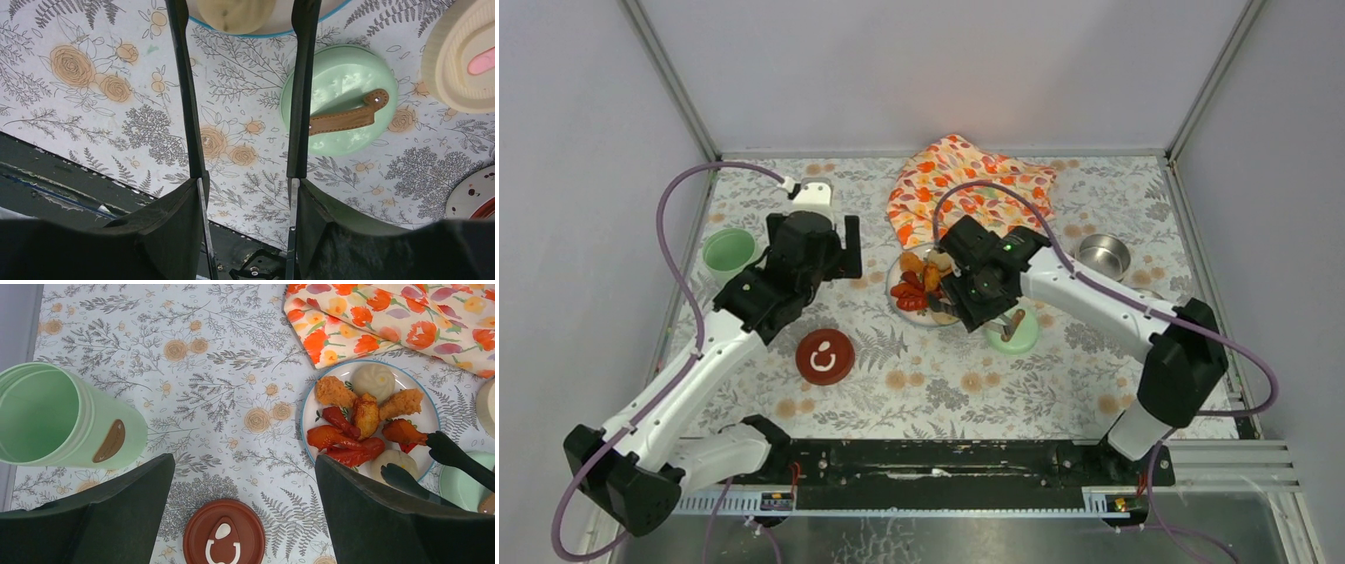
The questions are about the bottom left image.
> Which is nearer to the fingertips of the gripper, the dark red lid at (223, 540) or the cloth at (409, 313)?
the dark red lid
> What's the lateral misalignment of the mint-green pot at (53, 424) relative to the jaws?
left: 26.2 centimetres
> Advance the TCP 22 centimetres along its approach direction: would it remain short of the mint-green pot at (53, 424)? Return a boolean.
false
